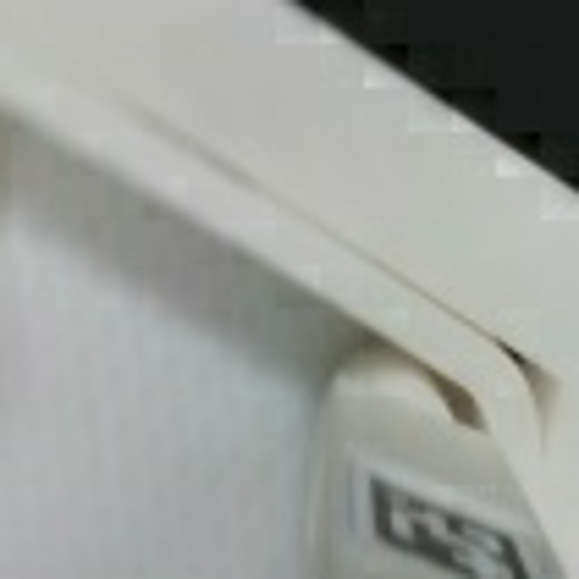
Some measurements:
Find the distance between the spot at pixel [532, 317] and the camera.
0.163 meters
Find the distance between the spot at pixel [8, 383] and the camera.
0.192 meters
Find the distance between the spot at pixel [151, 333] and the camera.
0.191 meters
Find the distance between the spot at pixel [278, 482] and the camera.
0.192 meters
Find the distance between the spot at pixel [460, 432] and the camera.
0.160 meters
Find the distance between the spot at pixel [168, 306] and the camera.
0.190 meters
